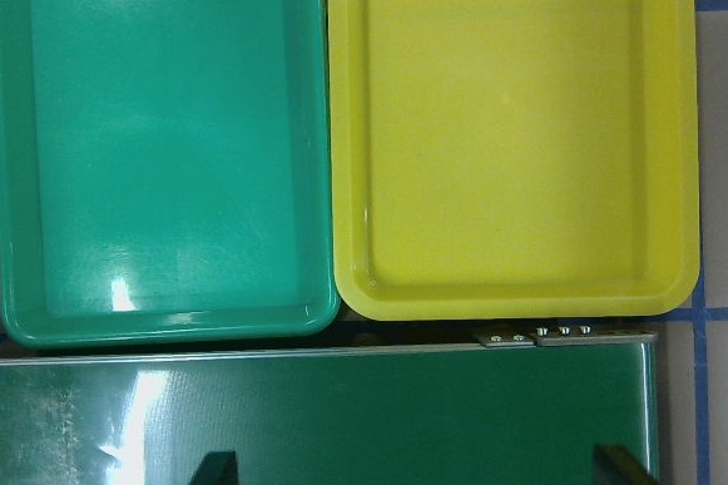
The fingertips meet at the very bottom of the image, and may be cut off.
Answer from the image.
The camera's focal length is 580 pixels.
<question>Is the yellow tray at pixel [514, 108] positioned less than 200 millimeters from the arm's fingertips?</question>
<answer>No</answer>
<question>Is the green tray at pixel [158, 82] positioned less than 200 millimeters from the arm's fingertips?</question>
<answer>No</answer>
